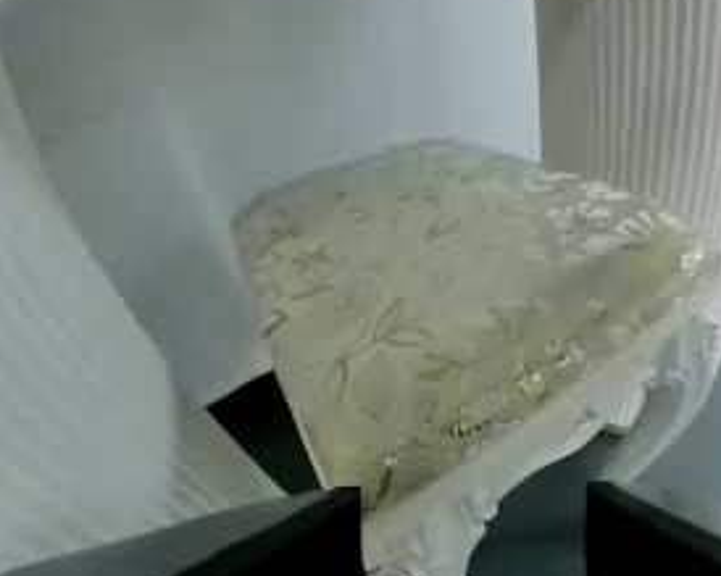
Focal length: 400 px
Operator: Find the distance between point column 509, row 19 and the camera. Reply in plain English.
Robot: The camera is separated from point column 509, row 19 by 58.0 centimetres.
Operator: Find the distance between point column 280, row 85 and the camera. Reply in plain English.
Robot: The camera is separated from point column 280, row 85 by 50.6 centimetres.
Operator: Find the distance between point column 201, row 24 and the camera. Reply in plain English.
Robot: The camera is separated from point column 201, row 24 by 43.3 centimetres.
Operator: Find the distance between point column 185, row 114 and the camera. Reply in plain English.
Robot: The camera is separated from point column 185, row 114 by 47.7 centimetres.
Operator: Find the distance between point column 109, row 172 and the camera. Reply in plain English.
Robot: The camera is separated from point column 109, row 172 by 46.3 centimetres.
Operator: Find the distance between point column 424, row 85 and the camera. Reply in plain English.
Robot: The camera is separated from point column 424, row 85 by 58.2 centimetres.
